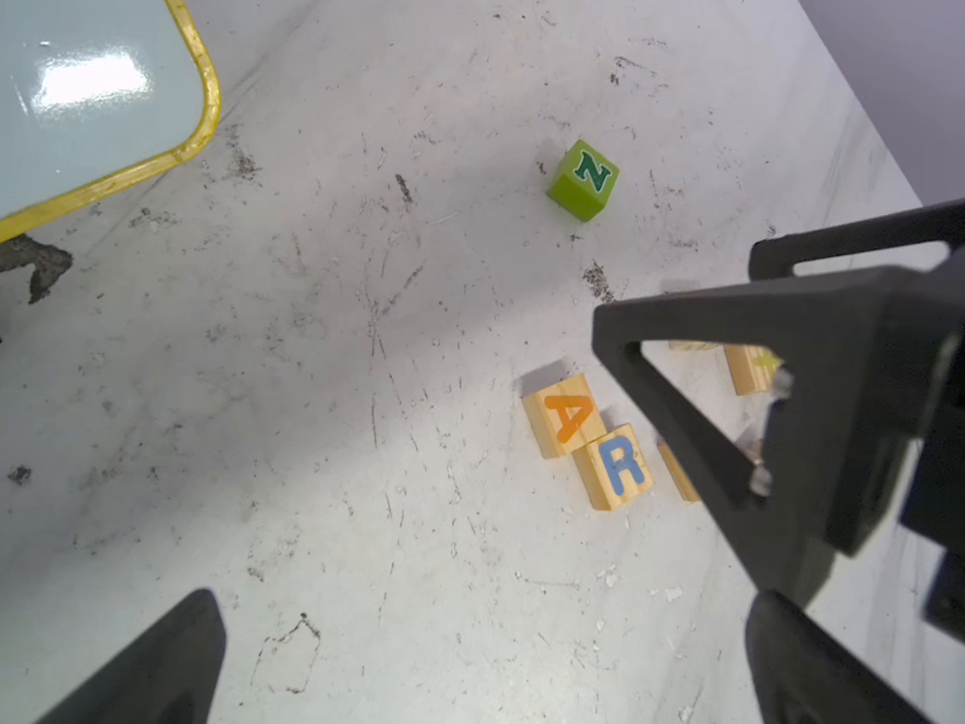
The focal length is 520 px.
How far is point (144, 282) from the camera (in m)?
0.21
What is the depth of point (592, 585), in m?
0.24
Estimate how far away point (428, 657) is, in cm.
20.9
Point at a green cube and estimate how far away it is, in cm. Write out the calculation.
Position in the image: (583, 185)
Endpoints: (565, 208), (603, 156)
Size in pixels = √((603 - 565)² + (208 - 156)²) = 64 px
Actual size ≈ 3.4 cm
Distance = focal length × actual size / size in pixels = 520 × 3.4 / 64 = 27.6 cm
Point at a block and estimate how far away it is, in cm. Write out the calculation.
Position in the image: (562, 414)
Endpoints: (533, 430), (595, 405)
Size in pixels = √((595 - 533)² + (430 - 405)²) = 67 px
Actual size ≈ 3.2 cm
Distance = focal length × actual size / size in pixels = 520 × 3.2 / 67 = 24.8 cm
